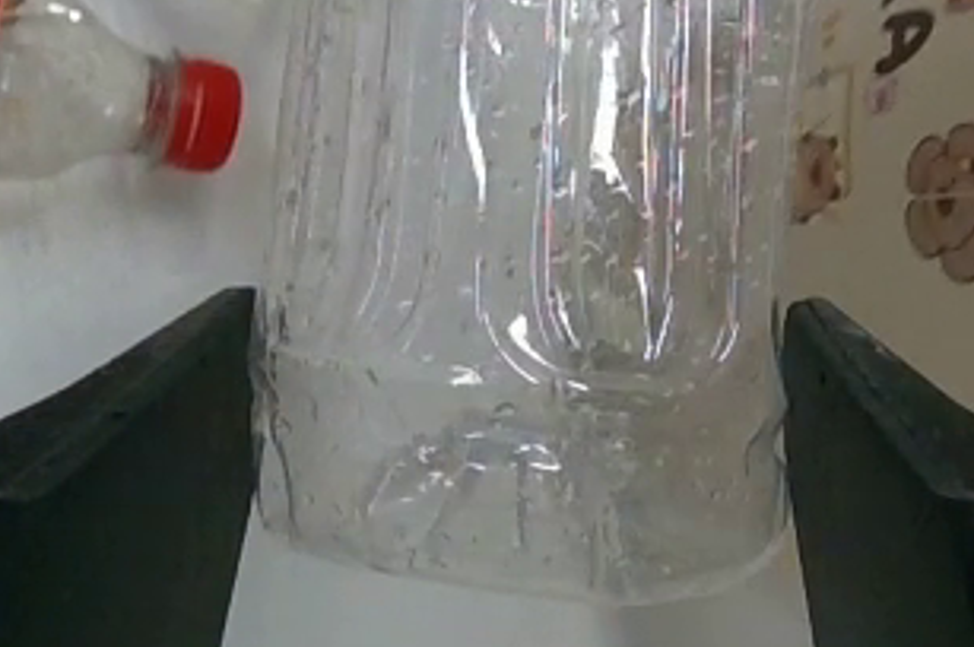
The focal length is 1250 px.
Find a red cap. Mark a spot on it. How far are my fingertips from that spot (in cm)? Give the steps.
Where the fingertips would meet: pixel (521, 325), depth ~ 14.9 cm
Red cap: pixel (207, 87), depth ~ 32.2 cm
Forward = object depth - fingertip depth = 32.2 - 14.9 = 17.3 cm
Right of the fingertips ~ -8.8 cm
Down from the fingertips ~ -3.9 cm
Distance = sqrt(forward**2 + right**2 + down**2) = sqrt(17.3**2 + (-8.8)**2 + (-3.9)**2) = 19.8 cm
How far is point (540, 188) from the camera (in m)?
0.141
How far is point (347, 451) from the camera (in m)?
0.139
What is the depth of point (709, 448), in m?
0.146
